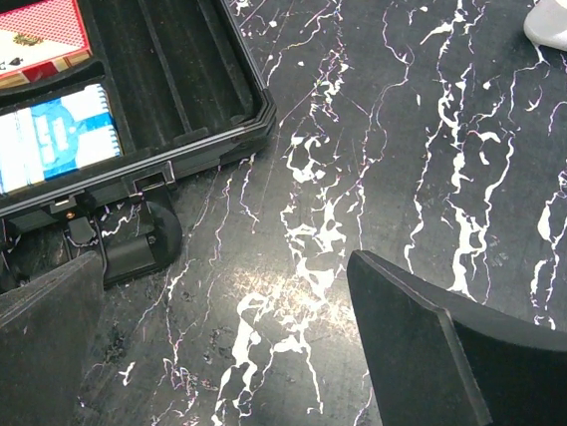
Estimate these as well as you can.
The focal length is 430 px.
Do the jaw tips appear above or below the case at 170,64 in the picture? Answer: The jaw tips appear below the case at 170,64 in the picture.
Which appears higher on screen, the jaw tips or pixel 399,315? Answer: In the photo, the jaw tips appear higher than pixel 399,315.
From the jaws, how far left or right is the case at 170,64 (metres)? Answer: For the case at 170,64: 0.047 metres to the left.
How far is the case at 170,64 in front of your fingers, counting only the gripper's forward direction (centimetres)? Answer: About 24.6 centimetres.
